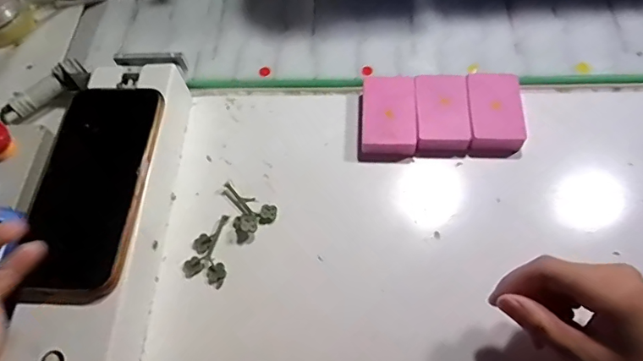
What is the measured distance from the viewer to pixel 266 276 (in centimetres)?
35.8

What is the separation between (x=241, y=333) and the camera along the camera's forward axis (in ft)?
1.123

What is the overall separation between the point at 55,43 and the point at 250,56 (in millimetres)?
219

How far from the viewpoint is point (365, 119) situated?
39.8 centimetres

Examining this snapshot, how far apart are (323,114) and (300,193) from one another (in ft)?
0.266

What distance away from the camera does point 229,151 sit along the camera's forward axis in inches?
16.14

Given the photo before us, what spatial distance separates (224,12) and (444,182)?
27.6 cm

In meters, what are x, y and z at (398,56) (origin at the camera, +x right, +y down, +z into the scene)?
(0.072, -0.116, 0.434)

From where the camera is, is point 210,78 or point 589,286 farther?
point 210,78

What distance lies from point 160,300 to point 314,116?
196mm

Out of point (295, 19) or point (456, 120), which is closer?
point (456, 120)

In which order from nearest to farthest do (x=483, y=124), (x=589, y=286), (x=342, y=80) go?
(x=589, y=286)
(x=483, y=124)
(x=342, y=80)

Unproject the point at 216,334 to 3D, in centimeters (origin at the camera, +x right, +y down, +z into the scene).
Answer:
(-7.5, 11.0, 34.3)

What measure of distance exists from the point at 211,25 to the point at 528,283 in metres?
0.368

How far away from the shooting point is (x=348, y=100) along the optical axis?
0.426 metres

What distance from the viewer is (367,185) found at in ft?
1.273

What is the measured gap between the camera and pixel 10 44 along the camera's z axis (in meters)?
0.507

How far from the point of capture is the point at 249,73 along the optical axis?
0.438 m

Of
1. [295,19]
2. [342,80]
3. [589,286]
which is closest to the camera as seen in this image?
[589,286]

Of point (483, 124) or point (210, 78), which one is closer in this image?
point (483, 124)

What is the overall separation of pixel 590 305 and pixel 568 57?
25.1 centimetres

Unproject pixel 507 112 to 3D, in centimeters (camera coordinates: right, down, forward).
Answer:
(15.0, -5.6, 37.6)

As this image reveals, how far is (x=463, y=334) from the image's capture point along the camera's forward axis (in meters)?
0.323
